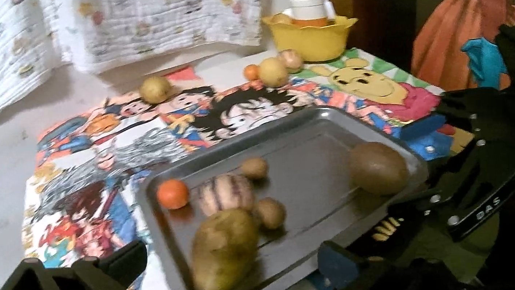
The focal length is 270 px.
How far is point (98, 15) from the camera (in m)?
0.37
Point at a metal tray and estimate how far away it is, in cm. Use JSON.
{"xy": [317, 143], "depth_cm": 34.4}
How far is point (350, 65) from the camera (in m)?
0.54
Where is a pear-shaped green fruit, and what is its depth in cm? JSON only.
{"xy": [223, 252], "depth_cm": 18.6}
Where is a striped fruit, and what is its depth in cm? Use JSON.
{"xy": [226, 193], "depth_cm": 23.8}
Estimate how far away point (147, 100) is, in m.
0.48
